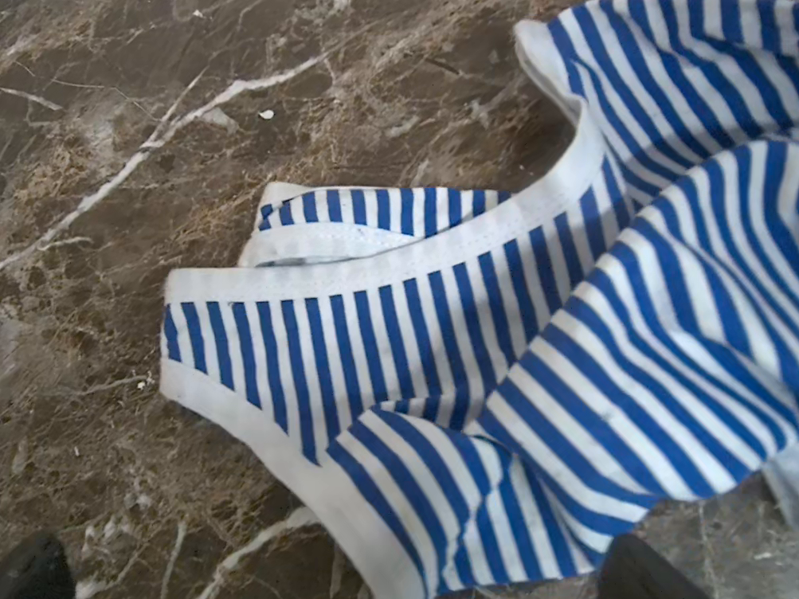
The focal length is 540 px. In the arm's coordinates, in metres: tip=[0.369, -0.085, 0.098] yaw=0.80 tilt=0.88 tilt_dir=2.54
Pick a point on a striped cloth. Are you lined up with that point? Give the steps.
Striped cloth: at (789, 283)
Where the gripper would land if it went straight down: (381, 533)
Error right in the image ≈ 0.113 m
Error up in the image ≈ 0.057 m
Image right, in the arm's axes = (cos(yaw), sin(yaw)) = (cos(0.80), sin(0.80)) = (0.697, 0.717)
Image up, in the arm's axes = (-sin(yaw), cos(yaw)) = (-0.717, 0.697)
Move = error right * image right + error up * image up = 0.113 * (0.697, 0.717) + 0.057 * (-0.717, 0.697) = (0.038, 0.121) m
New position = tip + move = (0.369, -0.085) + (0.038, 0.121) = (0.407, 0.036) m
Length of the move = sqrt(0.038^2 + 0.121^2) = 0.127 m
Lined up (within 0.02 m)? 0.127 >= 0.02, so no
